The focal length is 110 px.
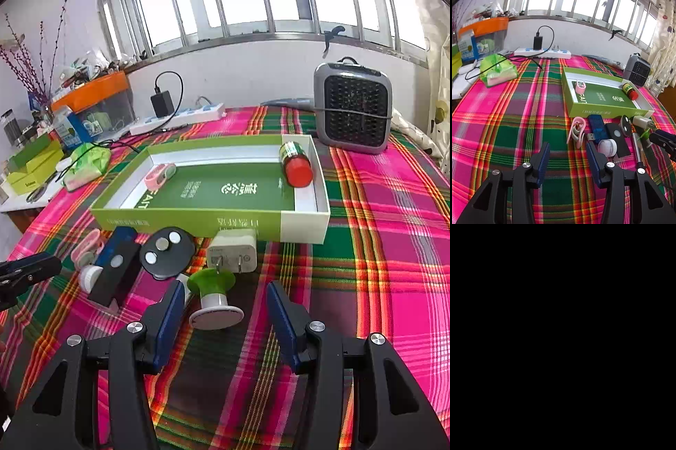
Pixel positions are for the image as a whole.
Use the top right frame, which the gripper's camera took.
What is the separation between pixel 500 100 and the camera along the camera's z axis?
0.192 metres

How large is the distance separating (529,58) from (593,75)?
0.274m

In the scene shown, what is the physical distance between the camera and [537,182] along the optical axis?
62 millimetres

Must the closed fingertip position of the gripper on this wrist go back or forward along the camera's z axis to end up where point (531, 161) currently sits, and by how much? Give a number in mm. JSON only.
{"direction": "back", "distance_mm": 48}

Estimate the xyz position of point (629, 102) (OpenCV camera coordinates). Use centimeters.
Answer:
(19.3, -3.0, 27.0)

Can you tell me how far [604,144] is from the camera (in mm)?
136

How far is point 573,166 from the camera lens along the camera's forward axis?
13.0 cm

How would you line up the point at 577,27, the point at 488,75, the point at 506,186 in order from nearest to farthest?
the point at 506,186, the point at 488,75, the point at 577,27

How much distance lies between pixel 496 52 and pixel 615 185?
67.0cm

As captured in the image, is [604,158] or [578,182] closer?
[604,158]

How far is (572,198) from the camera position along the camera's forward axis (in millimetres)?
98

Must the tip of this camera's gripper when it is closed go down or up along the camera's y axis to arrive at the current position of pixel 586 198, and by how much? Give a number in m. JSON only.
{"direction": "down", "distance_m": 0.067}

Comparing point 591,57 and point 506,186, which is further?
point 591,57

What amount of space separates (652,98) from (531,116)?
49.7 cm

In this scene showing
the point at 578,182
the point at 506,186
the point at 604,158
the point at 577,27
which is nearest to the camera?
the point at 506,186

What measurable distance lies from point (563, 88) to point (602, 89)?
0.384 feet

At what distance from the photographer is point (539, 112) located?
0.188 meters

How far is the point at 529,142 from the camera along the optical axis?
0.473 feet

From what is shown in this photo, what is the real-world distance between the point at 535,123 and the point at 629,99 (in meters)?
0.281

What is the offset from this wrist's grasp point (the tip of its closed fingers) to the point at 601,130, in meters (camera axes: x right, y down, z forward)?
(0.057, -0.011, 0.034)

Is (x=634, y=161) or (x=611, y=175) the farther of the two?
(x=634, y=161)

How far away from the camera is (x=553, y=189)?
0.104 meters

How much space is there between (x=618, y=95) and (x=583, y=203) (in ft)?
0.932

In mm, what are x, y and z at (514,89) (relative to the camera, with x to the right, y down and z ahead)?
(-116, -53, 224)

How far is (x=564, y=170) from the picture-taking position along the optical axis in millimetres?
123

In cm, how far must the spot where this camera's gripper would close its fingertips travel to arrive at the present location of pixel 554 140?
3.1

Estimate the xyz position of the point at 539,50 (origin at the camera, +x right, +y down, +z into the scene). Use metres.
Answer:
(-0.109, -0.270, 0.404)
